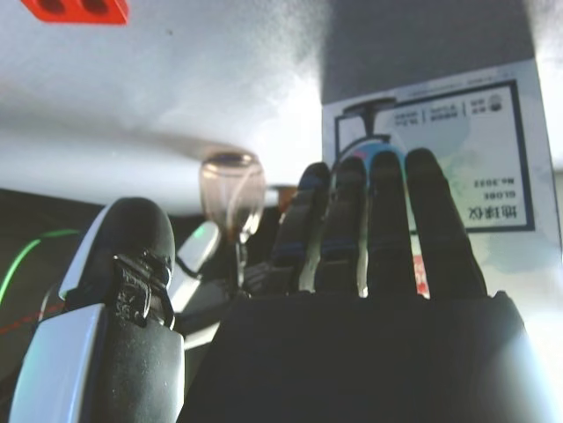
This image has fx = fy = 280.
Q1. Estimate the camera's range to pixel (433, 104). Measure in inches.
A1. 6.5 inches

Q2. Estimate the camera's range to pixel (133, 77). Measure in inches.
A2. 6.7 inches

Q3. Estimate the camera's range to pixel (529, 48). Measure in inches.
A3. 5.6 inches

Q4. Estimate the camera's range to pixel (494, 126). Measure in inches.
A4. 5.9 inches

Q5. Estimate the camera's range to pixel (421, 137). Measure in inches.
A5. 6.5 inches

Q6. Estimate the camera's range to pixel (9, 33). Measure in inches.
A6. 5.3 inches

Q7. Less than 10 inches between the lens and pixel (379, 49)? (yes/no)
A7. yes

